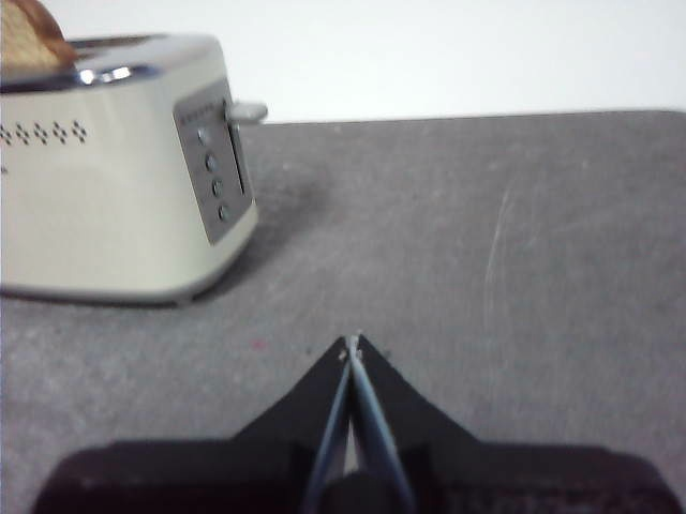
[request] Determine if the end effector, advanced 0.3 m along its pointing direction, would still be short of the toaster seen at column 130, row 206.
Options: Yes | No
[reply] No
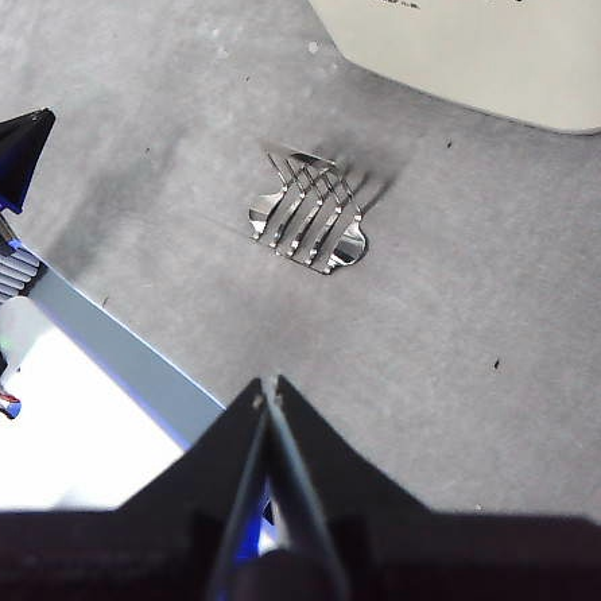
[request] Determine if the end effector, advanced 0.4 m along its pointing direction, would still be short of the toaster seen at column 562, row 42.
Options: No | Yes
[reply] No
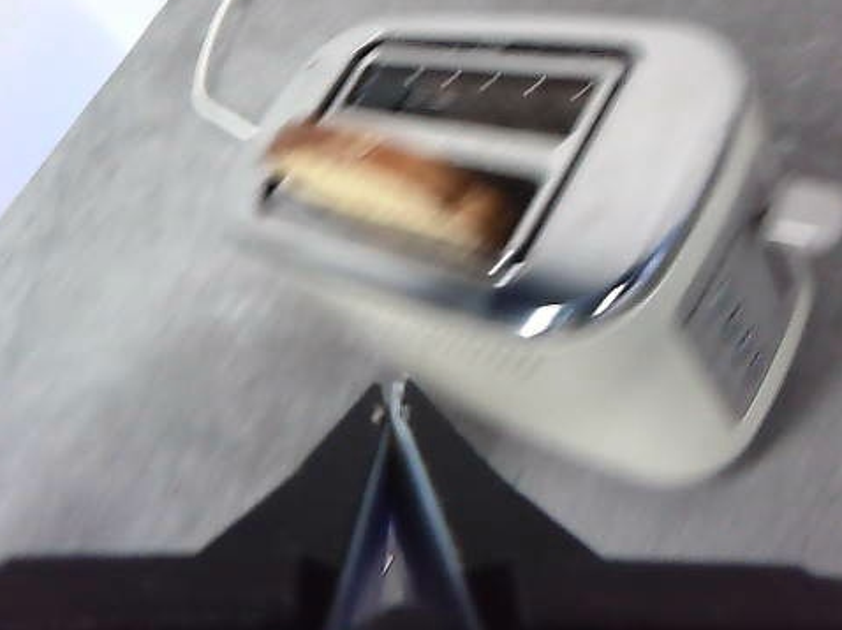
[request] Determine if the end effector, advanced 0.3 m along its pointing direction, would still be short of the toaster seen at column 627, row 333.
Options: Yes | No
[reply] No
